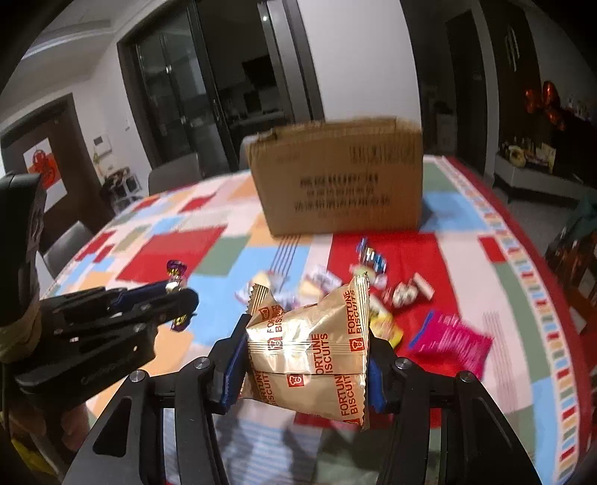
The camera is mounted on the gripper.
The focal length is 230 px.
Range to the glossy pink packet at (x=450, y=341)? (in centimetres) 15.6
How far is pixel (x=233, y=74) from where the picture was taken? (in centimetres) 266.9
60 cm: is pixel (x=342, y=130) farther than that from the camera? no
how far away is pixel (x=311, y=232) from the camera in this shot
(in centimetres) 35.3
